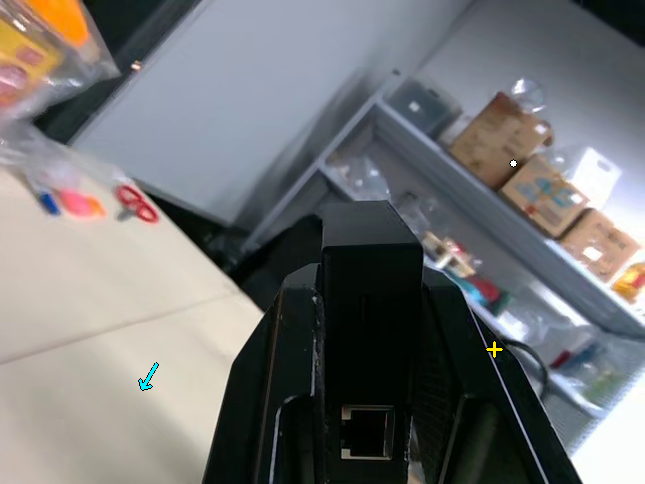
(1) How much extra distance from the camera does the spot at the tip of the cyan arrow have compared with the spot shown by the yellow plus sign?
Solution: Subtracting the depth of the spot shown by the yellow plus sign from that of the spot at the tip of the cyan arrow gives 269 millimetres.
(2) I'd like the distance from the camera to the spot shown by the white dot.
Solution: The range from the camera to the spot shown by the white dot is 1524 millimetres.
